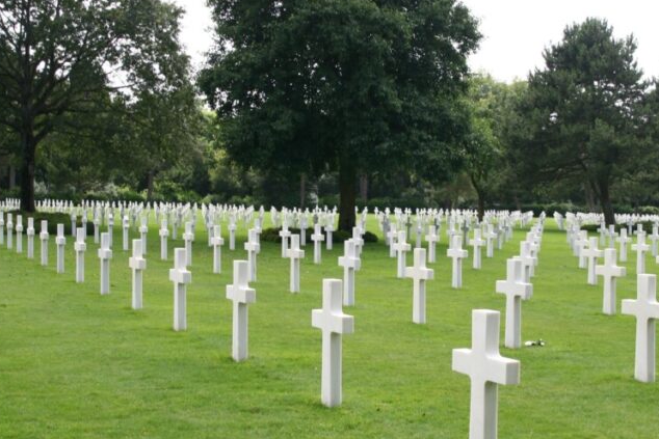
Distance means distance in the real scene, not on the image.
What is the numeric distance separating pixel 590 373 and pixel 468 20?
21.6 metres

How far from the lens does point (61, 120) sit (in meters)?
36.3

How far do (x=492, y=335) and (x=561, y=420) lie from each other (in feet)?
5.66

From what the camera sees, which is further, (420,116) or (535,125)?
(535,125)

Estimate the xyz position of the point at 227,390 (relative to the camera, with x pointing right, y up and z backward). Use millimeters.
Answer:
(-791, -1329, -7541)

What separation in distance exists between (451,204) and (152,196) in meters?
20.2

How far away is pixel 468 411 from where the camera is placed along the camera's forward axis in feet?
22.4

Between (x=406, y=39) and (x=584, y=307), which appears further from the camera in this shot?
(x=406, y=39)

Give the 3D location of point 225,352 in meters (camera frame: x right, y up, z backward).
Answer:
(-0.99, -1.26, -9.26)

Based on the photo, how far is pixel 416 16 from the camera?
2726 centimetres

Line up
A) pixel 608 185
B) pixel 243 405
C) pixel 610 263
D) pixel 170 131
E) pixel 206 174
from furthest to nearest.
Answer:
pixel 206 174 > pixel 608 185 > pixel 170 131 > pixel 610 263 > pixel 243 405

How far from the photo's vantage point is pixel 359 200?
2677 inches

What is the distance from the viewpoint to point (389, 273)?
1868 centimetres

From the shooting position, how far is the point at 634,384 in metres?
7.82

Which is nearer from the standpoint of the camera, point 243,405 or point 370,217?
point 243,405

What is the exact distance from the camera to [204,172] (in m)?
68.3

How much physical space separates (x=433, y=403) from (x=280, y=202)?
180 ft

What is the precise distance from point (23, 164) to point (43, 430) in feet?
101

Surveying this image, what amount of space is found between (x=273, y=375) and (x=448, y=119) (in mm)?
19849

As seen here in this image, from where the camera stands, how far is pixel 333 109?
88.4ft

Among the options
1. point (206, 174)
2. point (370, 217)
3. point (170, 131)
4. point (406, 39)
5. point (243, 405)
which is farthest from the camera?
point (206, 174)

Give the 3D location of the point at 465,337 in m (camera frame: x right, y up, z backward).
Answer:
(1.47, -1.28, -10.41)

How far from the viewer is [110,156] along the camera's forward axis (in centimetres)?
3617
